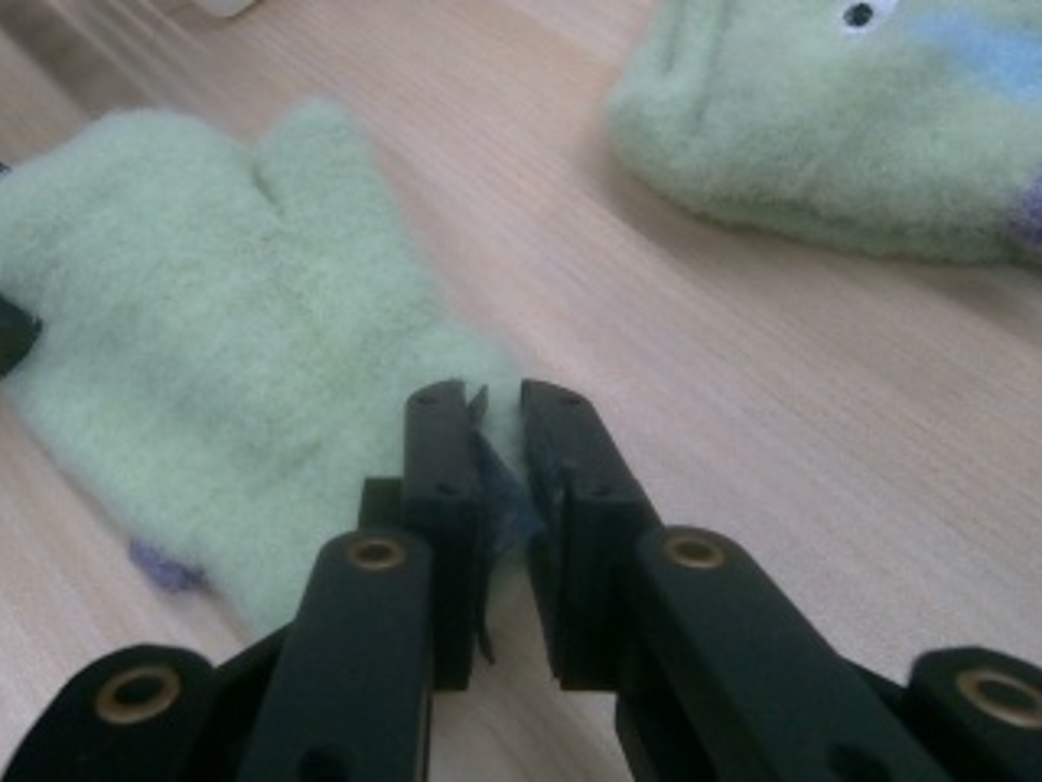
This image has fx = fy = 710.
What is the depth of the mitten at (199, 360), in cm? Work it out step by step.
Real span ≈ 6.5 cm
Edge pixels: (53, 449), (408, 236)
Span in pixels = √((408 − 53)² + (449 − 236)²) = 414 px
Distance = focal length × real span / span in pixels = 710 × 6.5 / 414 = 11.1 cm
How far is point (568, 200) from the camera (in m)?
0.146
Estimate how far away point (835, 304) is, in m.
0.127
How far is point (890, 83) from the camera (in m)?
0.117
